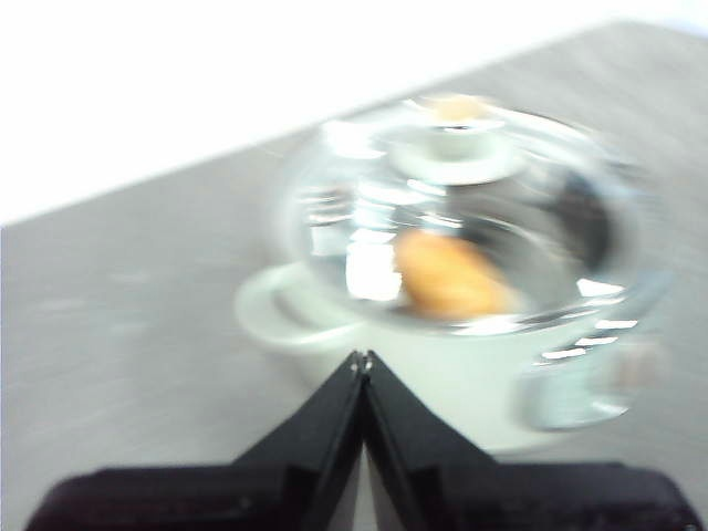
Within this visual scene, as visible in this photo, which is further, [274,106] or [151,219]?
[274,106]

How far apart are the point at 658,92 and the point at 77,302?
31.61 inches

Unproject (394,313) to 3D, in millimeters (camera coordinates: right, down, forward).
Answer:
(17, 25, 262)

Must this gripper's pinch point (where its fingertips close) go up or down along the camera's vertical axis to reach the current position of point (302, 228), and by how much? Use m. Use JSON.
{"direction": "up", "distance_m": 0.052}

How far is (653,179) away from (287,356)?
45.1cm

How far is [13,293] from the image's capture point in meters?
0.53

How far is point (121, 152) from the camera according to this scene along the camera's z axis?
2.145 ft

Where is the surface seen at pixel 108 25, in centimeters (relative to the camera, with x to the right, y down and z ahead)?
(-29.0, -27.5, 57.7)

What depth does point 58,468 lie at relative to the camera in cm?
36.6

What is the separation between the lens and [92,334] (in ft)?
1.54

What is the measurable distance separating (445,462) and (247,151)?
2.314ft

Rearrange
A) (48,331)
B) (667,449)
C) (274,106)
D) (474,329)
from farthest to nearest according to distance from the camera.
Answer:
1. (274,106)
2. (48,331)
3. (667,449)
4. (474,329)

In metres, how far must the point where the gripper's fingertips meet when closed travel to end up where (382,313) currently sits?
0.13

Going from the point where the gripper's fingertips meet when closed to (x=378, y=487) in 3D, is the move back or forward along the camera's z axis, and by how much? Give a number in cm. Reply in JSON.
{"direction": "back", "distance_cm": 3.2}

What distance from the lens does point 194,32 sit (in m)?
0.63

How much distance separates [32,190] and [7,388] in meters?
0.30

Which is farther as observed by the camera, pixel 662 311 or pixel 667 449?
pixel 662 311

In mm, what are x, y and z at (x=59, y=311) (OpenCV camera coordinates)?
(-300, 45, 501)

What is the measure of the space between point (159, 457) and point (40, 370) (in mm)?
162

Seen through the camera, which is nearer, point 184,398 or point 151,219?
point 184,398

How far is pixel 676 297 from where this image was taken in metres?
0.44

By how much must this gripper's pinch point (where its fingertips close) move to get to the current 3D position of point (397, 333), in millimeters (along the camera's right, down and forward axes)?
(19, 9, 133)

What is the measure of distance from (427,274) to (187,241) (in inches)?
12.69

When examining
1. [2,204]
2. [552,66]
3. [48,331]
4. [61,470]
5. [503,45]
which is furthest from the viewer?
[503,45]

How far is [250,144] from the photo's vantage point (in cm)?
74.0

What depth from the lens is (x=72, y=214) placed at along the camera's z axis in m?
0.64

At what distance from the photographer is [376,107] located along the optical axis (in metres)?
0.80
